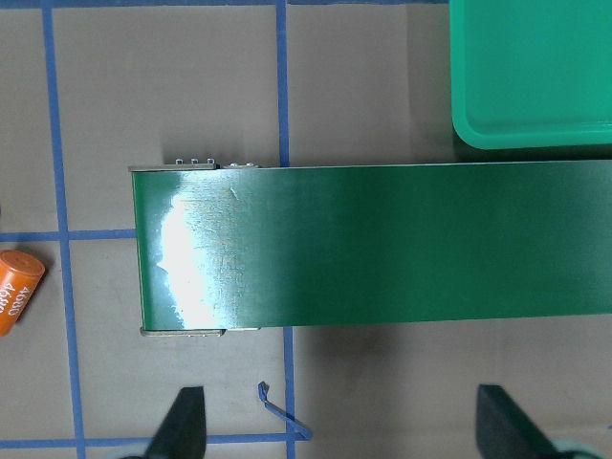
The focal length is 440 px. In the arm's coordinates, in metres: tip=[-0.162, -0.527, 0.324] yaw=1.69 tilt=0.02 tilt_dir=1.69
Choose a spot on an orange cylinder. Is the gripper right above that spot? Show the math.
Orange cylinder: at (22, 272)
Going straight down, the gripper lands at: (316, 264)
Error right in the image ≈ -0.293 m
Error up in the image ≈ -0.009 m
Image right, in the arm's axes = (cos(yaw), sin(yaw)) = (cos(1.69), sin(1.69)) = (-0.119, 0.993)
Image up, in the arm's axes = (-sin(yaw), cos(yaw)) = (-0.993, -0.119)
Move = error right × image right + error up × image up = -0.293 × (-0.119, 0.993) + (-0.009) × (-0.993, -0.119) = (0.044, -0.290) m
Goal = tip + move = (-0.162, -0.527) + (0.044, -0.290) = (-0.118, -0.817) m
Distance to move = √(0.044² + (-0.290)²) = 0.293 m
Lined up (within 0.02 m)? 0.293 ≥ 0.02, so no
